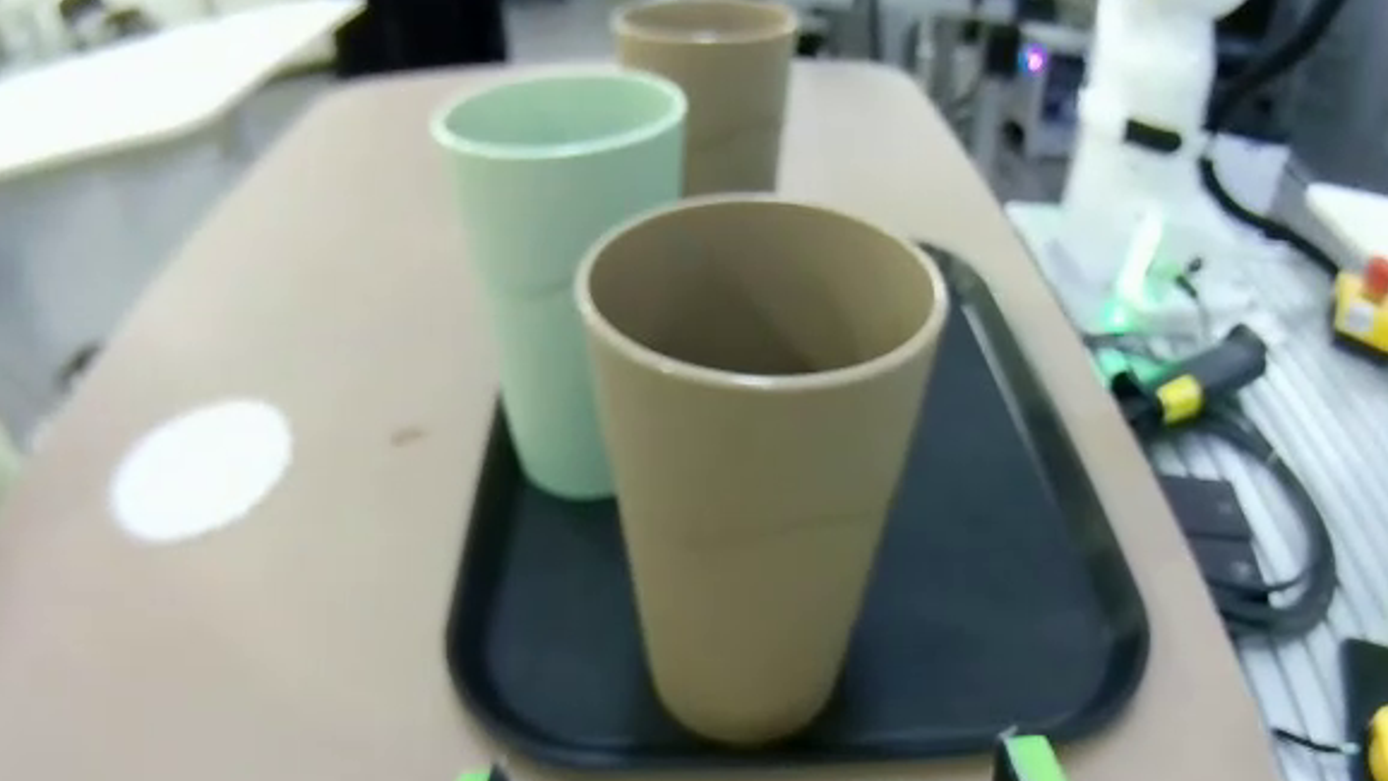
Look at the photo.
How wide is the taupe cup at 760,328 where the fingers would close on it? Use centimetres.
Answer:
I'd estimate 7.1 centimetres.
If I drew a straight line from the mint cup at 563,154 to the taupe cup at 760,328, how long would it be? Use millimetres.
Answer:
Best guess: 81 millimetres.
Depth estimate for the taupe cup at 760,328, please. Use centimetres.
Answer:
I'd estimate 24.7 centimetres.
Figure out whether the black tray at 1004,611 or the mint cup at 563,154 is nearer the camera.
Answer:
It looks like the mint cup is nearer.
